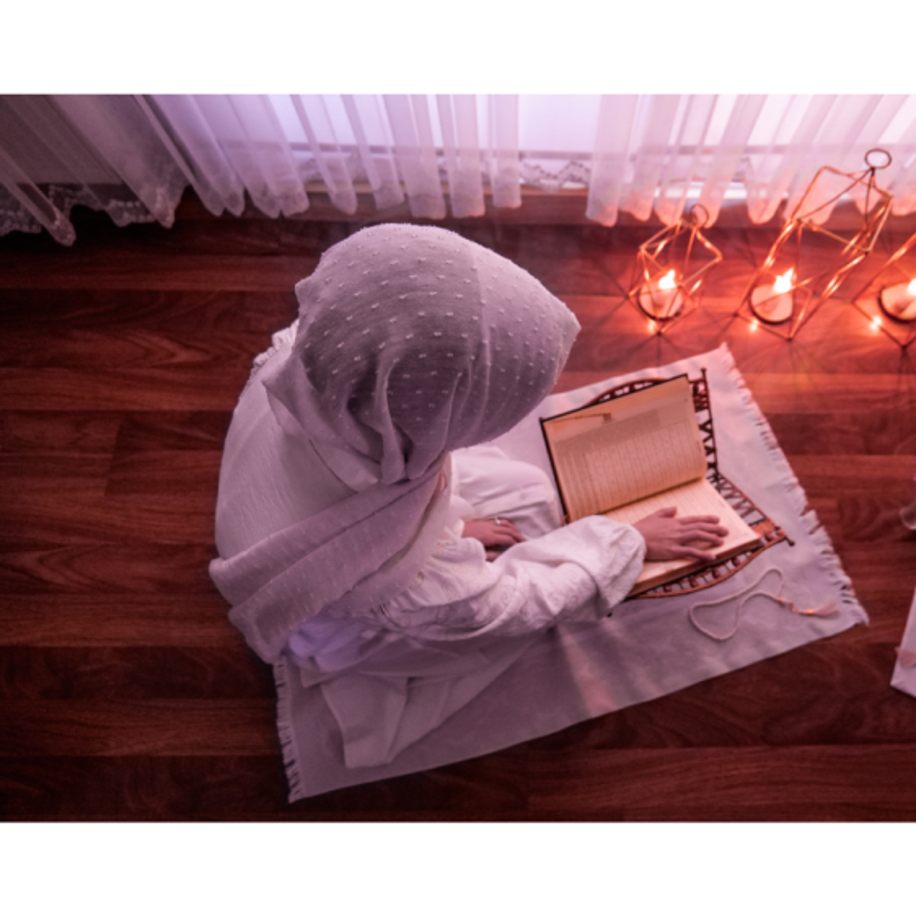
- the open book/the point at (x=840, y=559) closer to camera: The open book
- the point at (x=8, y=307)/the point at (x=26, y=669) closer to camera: The point at (x=26, y=669)
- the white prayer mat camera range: 1.51 meters
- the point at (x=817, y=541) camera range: 1.59 meters
